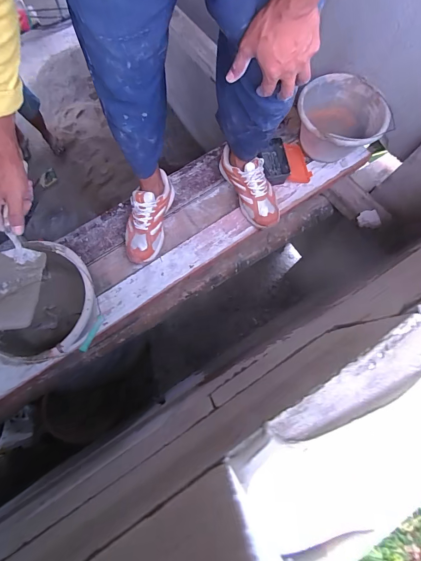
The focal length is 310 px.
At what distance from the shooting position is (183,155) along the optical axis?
2.152 meters

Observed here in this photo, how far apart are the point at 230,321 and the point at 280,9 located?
1.806 meters

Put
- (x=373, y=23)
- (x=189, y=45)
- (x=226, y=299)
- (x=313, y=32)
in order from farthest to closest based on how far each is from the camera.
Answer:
(x=226, y=299) → (x=189, y=45) → (x=373, y=23) → (x=313, y=32)

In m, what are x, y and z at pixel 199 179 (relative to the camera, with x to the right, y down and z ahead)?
(-0.039, -0.334, 0.987)

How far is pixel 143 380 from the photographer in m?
1.770

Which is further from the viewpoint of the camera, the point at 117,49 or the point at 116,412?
the point at 116,412

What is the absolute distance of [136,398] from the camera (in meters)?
1.715

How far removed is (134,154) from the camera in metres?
0.697

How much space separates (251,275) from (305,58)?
1.763 m

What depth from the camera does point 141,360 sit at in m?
1.842

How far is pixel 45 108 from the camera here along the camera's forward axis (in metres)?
2.220

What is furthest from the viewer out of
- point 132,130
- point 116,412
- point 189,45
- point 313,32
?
point 116,412

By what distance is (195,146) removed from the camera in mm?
2217

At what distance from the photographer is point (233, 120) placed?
0.681 meters

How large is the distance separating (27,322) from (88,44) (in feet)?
1.521

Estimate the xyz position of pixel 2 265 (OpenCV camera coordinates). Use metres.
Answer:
(-0.372, -0.028, 0.536)

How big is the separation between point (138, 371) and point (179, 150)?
58.25 inches

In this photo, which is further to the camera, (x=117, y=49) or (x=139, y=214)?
(x=139, y=214)

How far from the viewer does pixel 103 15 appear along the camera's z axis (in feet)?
1.320

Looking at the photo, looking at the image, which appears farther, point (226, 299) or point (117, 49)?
point (226, 299)

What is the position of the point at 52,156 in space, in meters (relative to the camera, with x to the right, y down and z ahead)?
(-1.154, -0.908, 2.127)

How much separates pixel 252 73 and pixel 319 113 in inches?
22.94

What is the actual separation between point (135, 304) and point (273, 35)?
2.254ft
